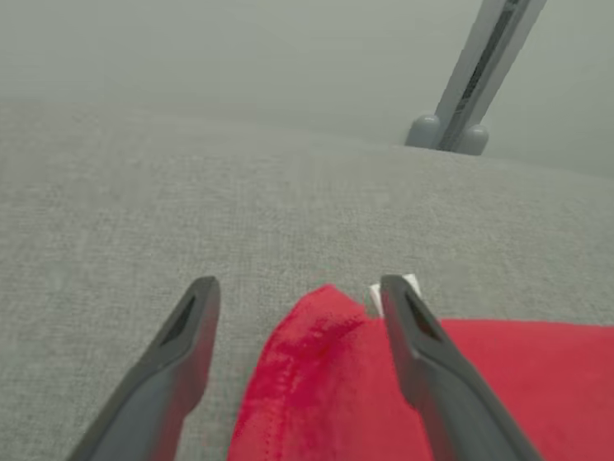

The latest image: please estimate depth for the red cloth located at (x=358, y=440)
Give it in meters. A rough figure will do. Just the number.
0.12

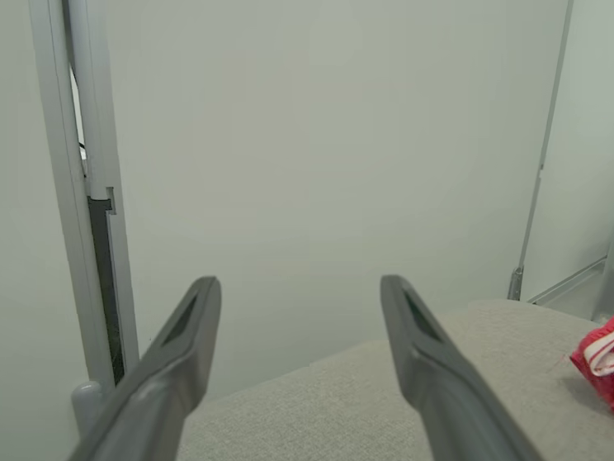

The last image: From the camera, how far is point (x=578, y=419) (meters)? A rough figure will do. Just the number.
0.31

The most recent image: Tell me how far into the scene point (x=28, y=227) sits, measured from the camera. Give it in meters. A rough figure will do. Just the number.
0.47

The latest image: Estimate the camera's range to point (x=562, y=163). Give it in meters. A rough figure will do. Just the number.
1.10

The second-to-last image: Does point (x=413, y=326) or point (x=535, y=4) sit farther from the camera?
point (x=535, y=4)

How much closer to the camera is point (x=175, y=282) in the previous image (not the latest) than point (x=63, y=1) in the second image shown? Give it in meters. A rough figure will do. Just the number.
0.29

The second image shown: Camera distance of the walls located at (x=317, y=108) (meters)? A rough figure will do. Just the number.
0.66

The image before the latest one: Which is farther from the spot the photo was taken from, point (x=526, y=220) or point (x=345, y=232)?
point (x=526, y=220)

